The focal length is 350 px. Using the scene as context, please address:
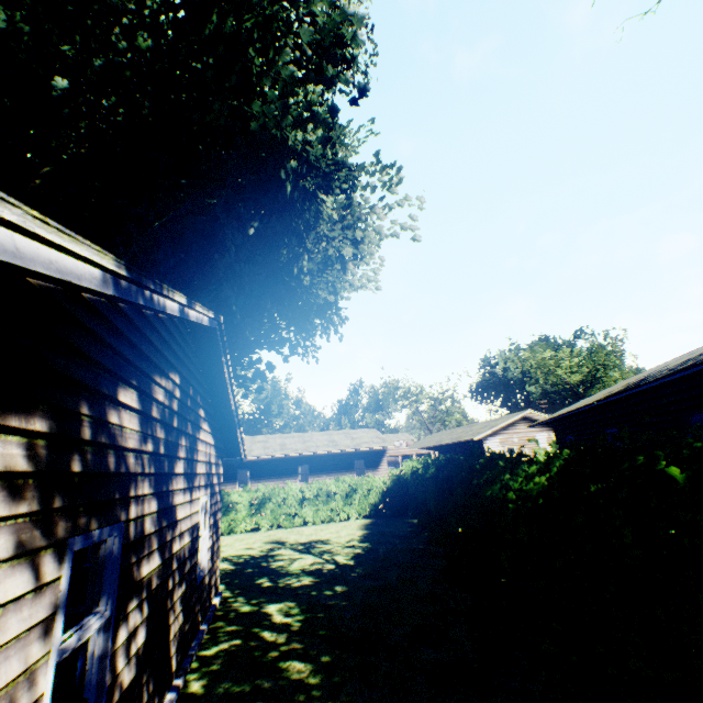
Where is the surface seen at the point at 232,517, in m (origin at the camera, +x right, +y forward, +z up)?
(-6.57, 19.38, -9.17)

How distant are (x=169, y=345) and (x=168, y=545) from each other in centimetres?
292

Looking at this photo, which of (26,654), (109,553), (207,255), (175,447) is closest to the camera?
(26,654)

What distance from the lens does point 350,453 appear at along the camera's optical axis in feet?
105

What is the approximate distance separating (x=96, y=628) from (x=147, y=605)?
130cm

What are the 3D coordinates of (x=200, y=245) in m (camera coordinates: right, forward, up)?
(-6.06, 14.09, 4.25)

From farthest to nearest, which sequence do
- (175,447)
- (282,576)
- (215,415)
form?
(282,576)
(215,415)
(175,447)

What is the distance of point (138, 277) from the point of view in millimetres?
2533

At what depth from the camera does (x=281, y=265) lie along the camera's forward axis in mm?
12031

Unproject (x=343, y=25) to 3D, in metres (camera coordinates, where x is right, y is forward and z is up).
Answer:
(-0.23, 9.75, 9.03)

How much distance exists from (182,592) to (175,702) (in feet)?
4.36

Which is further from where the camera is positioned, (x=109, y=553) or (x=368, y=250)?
(x=368, y=250)

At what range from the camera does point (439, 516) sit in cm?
989

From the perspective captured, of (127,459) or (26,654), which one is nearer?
(26,654)

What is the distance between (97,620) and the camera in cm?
307

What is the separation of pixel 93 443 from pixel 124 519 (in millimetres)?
1120

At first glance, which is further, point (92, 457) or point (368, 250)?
point (368, 250)

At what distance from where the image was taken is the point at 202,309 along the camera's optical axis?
4777mm

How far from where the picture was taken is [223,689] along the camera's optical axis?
17.4 feet

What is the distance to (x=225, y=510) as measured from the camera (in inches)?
773

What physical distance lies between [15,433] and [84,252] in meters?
1.27

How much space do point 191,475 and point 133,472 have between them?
9.48ft

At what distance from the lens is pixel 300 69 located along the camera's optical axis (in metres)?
9.62
